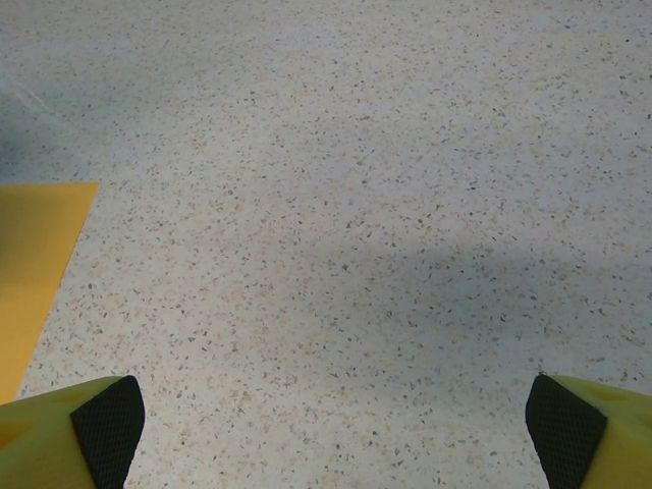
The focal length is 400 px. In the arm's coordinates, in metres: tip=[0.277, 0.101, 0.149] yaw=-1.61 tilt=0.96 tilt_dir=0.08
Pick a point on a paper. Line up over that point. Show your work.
Paper: at (31, 265)
Going straight down, the gripper lands at: (377, 433)
Error right in the picture ≈ -0.263 m
Error up in the picture ≈ 0.125 m
Picture right, in the arm's axes = (cos(yaw), sin(yaw)) = (cos(-1.61), sin(-1.61)) = (-0.039, -0.999)
Picture up, in the arm's axes = (-sin(yaw), cos(yaw)) = (0.999, -0.039)
Move = error right * picture right + error up * picture up = -0.263 * (-0.039, -0.999) + 0.125 * (0.999, -0.039) = (0.135, 0.258) m
Goal = tip + move = (0.277, 0.101) + (0.135, 0.258) = (0.412, 0.359) m
Distance to move = sqrt(0.135^2 + 0.258^2) = 0.291 m
Lined up before moving (within 0.02 m)? 0.291 >= 0.02, so no
